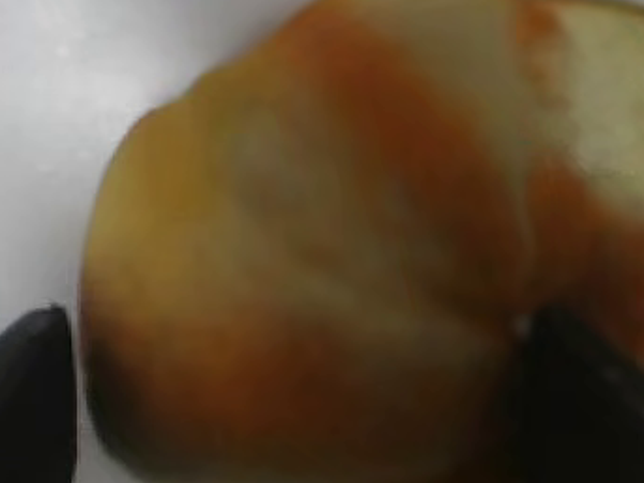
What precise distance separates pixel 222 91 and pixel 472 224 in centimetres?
3.3

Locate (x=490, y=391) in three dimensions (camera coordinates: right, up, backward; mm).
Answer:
(19, -16, -106)

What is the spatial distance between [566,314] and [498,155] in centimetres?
2.5

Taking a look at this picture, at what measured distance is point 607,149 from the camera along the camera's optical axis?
4.40 inches

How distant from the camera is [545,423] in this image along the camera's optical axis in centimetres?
11.3

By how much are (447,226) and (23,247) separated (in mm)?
73

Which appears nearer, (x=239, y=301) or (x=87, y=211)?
(x=239, y=301)

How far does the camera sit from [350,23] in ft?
0.351

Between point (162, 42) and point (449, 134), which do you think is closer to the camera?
point (449, 134)

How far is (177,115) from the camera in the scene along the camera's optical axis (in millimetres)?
108

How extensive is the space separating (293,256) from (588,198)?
0.038m

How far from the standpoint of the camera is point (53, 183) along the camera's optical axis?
0.463 ft

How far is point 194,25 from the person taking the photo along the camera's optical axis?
0.451ft

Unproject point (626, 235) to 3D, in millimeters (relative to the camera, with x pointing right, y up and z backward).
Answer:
(37, 1, -116)

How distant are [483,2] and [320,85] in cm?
2.3

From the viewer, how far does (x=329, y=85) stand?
10.3 cm

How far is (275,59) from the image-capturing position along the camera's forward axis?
108 mm

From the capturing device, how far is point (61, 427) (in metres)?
0.114

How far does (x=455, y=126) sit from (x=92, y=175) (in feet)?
0.209

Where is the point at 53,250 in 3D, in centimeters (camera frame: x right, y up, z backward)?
(-4.2, -0.1, -14.3)
